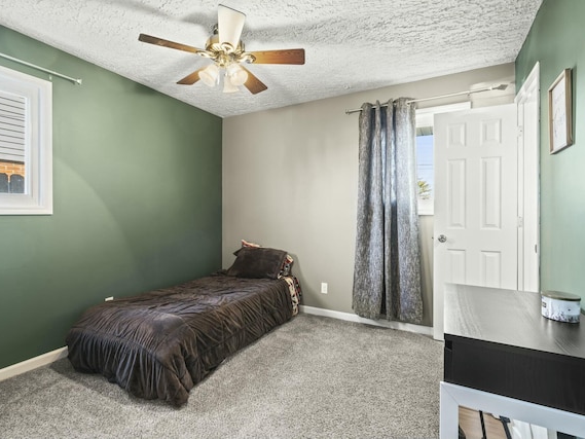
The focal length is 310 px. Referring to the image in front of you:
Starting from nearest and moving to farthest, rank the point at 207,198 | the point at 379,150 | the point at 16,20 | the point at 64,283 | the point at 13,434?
the point at 13,434 → the point at 16,20 → the point at 64,283 → the point at 379,150 → the point at 207,198

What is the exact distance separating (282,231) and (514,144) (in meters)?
2.42

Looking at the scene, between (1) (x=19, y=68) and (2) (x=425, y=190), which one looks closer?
(1) (x=19, y=68)

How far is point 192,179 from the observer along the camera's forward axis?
371cm

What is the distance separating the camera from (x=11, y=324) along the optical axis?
216cm

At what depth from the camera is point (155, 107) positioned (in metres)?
3.21

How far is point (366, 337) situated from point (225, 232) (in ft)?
7.36

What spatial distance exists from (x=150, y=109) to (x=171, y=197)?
0.94 meters

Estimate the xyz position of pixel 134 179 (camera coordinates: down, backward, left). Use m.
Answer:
(-0.40, -3.01, 1.57)

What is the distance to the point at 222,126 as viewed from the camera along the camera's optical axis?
13.7ft

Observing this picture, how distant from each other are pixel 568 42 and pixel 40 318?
3.67 m

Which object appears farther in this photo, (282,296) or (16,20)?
(282,296)

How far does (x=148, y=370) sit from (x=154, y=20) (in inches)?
90.4

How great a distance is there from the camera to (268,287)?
3135mm

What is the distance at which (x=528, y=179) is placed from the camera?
2.34 metres

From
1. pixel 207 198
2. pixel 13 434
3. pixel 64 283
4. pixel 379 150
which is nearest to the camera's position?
pixel 13 434

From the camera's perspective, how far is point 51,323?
93.9 inches

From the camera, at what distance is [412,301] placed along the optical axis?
2.98 m

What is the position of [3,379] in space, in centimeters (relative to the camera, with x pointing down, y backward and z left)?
(112, -210, 202)

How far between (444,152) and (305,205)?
155 centimetres

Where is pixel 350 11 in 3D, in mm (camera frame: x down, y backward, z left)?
(-1347, -2016, -371)

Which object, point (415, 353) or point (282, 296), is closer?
point (415, 353)

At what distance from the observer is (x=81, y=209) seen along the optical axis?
8.42 ft
